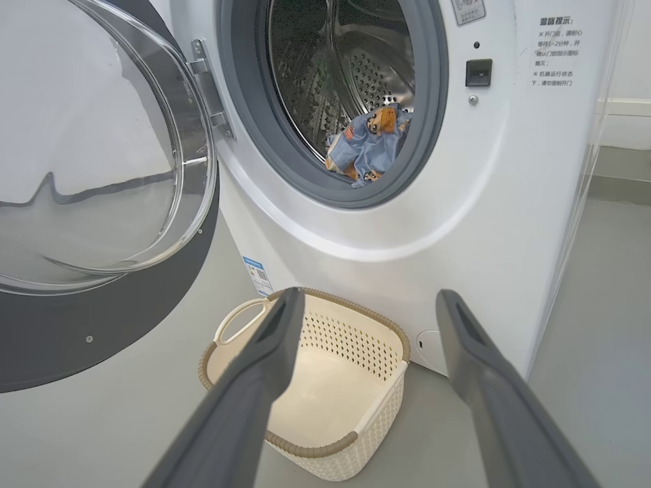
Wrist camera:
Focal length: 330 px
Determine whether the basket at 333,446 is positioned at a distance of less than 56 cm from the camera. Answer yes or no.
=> yes
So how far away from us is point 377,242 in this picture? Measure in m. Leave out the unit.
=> 0.455
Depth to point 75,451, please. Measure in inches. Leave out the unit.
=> 21.8
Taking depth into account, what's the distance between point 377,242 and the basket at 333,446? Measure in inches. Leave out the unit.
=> 9.8
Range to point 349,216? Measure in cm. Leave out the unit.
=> 46.9
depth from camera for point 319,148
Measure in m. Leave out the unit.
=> 0.558
